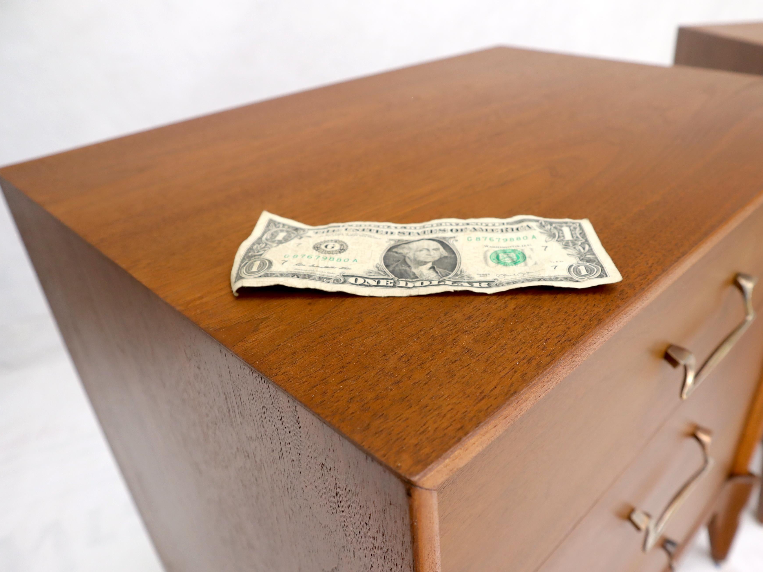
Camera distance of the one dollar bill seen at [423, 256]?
Around 325 millimeters.
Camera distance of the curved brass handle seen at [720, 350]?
Around 424 millimeters.
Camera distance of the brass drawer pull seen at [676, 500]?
Around 459 millimeters.
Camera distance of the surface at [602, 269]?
Around 314 millimeters.
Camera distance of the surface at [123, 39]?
Around 910 millimeters.
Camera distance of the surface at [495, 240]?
Around 332 millimeters.
